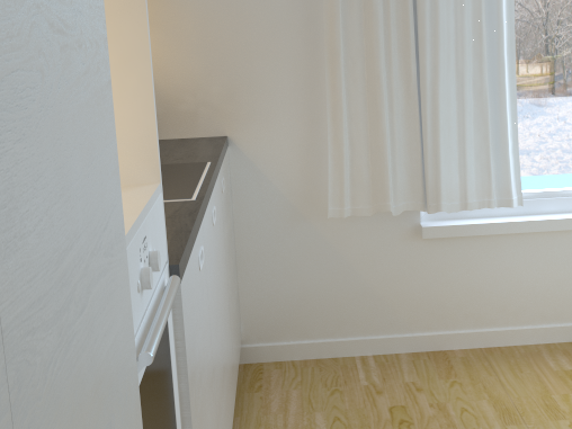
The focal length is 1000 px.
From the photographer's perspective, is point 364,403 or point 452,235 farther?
point 452,235

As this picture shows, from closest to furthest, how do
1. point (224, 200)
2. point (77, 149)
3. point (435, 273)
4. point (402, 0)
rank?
1. point (77, 149)
2. point (224, 200)
3. point (402, 0)
4. point (435, 273)

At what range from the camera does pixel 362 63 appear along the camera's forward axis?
12.6ft

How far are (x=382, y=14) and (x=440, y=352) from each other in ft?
4.63

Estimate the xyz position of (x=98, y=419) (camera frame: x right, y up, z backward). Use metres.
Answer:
(-0.21, -0.23, -1.13)

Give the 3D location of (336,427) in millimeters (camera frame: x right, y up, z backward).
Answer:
(176, -741, -3475)

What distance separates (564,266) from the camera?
4.09 metres

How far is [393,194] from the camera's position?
392 cm

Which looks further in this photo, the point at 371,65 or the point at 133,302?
the point at 371,65

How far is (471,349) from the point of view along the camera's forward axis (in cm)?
414

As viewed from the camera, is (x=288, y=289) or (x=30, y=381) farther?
(x=288, y=289)

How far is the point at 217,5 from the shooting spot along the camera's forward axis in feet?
12.7

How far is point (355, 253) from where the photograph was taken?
4.07 meters

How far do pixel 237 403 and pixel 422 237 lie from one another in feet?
3.26

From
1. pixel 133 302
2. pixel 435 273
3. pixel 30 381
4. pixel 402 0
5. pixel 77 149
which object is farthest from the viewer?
pixel 435 273

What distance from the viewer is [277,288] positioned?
4.10 metres

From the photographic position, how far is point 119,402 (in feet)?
4.16

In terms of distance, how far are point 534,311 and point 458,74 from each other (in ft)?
3.48

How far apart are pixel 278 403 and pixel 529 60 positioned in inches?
67.0

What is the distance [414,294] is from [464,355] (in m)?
0.32

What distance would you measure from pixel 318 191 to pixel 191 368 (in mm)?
1947

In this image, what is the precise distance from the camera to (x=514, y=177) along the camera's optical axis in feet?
13.0

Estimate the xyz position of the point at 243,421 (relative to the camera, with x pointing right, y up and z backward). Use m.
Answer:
(-0.15, -0.74, -3.58)
